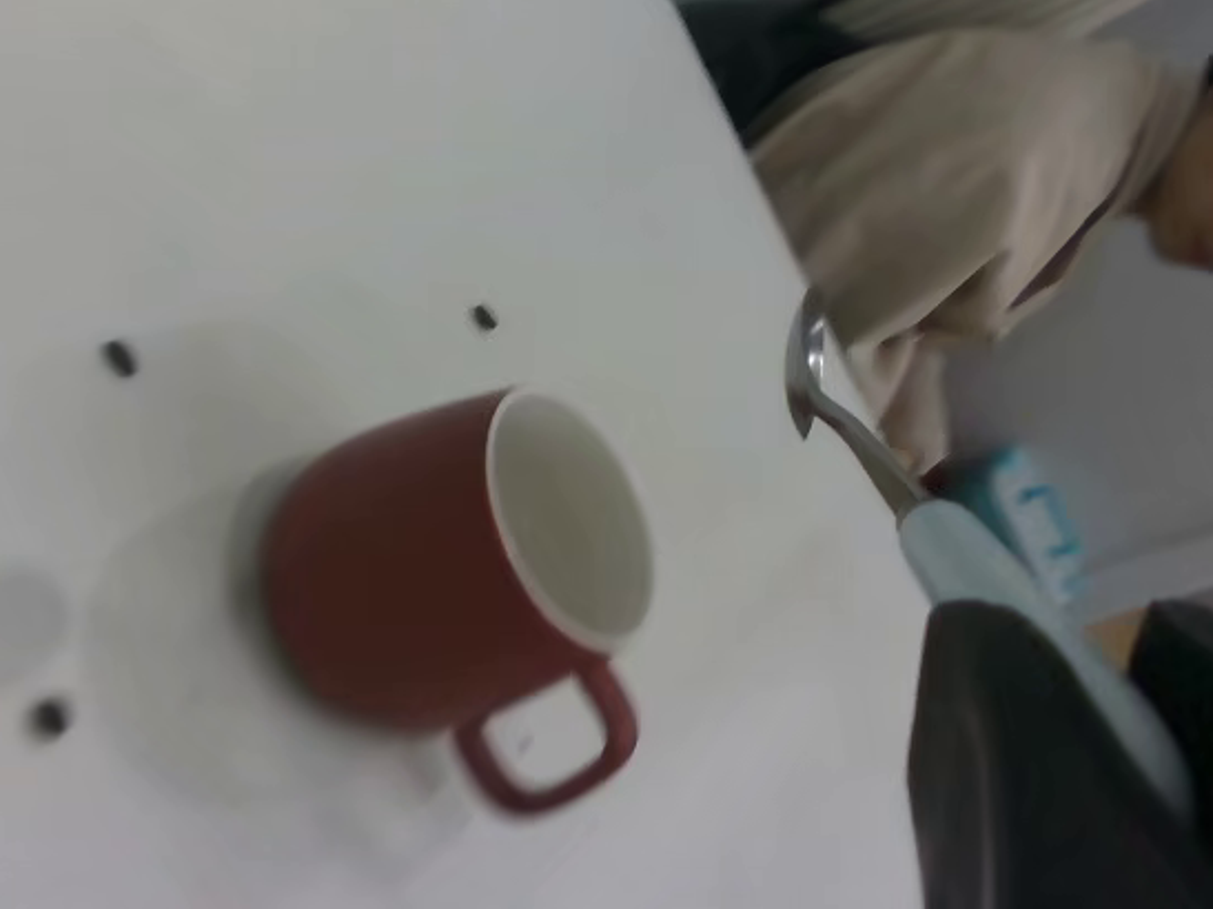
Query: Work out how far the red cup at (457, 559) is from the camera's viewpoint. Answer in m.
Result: 0.34 m
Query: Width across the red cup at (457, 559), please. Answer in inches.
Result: 4 in
